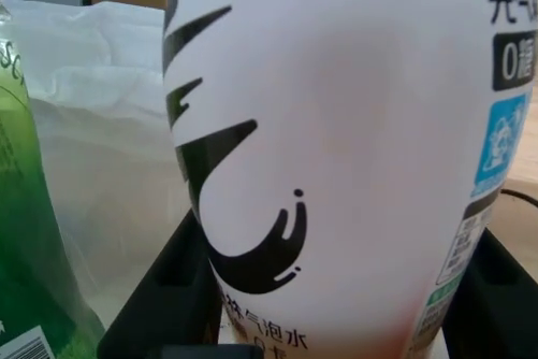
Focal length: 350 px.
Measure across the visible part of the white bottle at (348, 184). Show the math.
Real span ≈ 5.8 cm
Edge pixels: (188, 184), (502, 184)
Span in pixels = 502 - 188 = 314 px
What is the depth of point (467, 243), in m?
0.067
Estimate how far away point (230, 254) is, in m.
0.068
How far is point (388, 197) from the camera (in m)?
0.056
